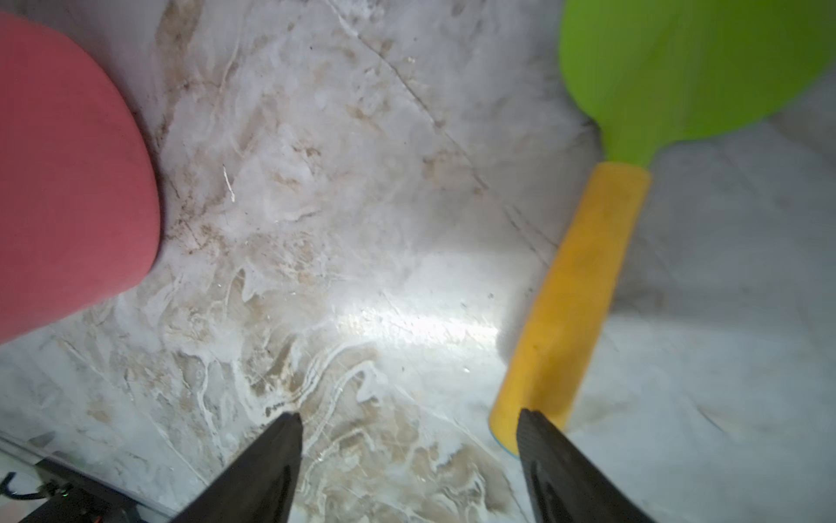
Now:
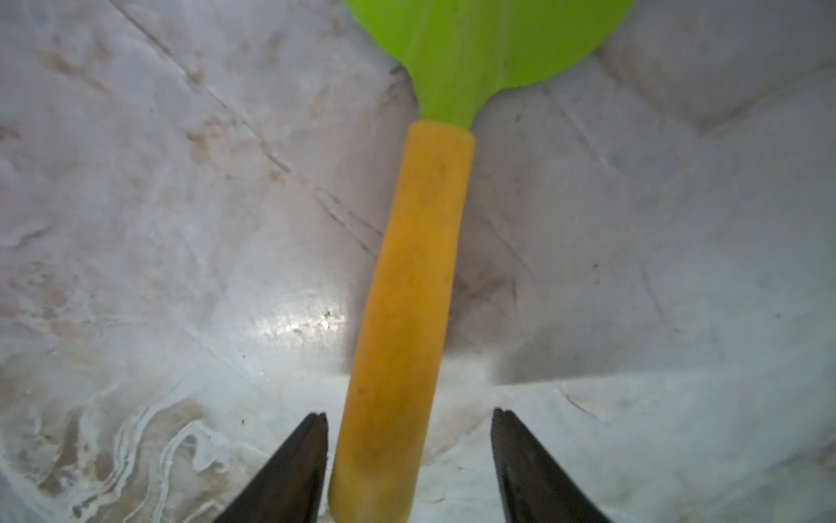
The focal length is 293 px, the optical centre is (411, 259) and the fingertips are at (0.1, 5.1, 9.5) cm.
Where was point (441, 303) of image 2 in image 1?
[607, 294]
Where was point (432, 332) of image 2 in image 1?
[598, 313]
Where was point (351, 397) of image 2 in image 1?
[524, 351]
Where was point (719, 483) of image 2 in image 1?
out of view
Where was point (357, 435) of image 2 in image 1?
[528, 378]
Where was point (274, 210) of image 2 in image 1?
[469, 214]
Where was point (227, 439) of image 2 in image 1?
[387, 380]
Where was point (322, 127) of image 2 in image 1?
[520, 159]
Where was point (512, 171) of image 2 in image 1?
[674, 203]
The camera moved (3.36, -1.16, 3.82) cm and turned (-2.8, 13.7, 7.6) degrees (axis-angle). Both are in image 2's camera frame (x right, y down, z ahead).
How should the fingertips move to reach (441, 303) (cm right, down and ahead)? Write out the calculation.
In image 1: (607, 294)
Lens distortion: small
Corrected for the turn = (607, 294) rotated by (2.8, -13.7, -7.6) degrees = (519, 258)
Shift in x = 519 − 441 = 78 px
Pixels from centre = 519 − 411 = 108 px
Depth = (focal length × move right − pixels from centre × move ahead) / shift = (293 × 3.36 − 108 × 3.82) / 78 = (984.48 − 412.56) / 78 = 571.92 / 78 = 7.3 cm
Right of the camera = (x − centre x) × depth / focal length = (441 − 411) × 7.3 / 293 = 0.7 cm
Down from the camera = (y − centre y) × depth / focal length = (303 − 259) × 7.3 / 293 = 1.1 cm
Offset = (right, down, depth) − fingertips = (0.7, 1.1, 7.3) − (0.1, 5.1, 9.5) = (0.6, -4.0, -2.2) cm
Would the fingertips close on that exact spot? no
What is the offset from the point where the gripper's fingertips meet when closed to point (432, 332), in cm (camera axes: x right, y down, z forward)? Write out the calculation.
In image 1: (598, 313)
Lens distortion: small
Corrected for the turn = (598, 313) rotated by (2.8, -13.7, -7.6) degrees = (514, 275)
Shift in x = 514 − 432 = 82 px
Pixels from centre = 514 − 411 = 103 px
Depth = (focal length × move right − pixels from centre × move ahead) / shift = (293 × 3.36 − 103 × 3.82) / 82 = (984.48 − 393.46) / 82 = 591.02 / 82 = 7.2 cm
Right of the camera = (x − centre x) × depth / focal length = (432 − 411) × 7.2 / 293 = 0.5 cm
Down from the camera = (y − centre y) × depth / focal length = (332 − 259) × 7.2 / 293 = 1.8 cm
Offset = (right, down, depth) − fingertips = (0.5, 1.8, 7.2) − (0.1, 5.1, 9.5) = (0.4, -3.3, -2.3) cm
Would the fingertips close on that exact spot? no
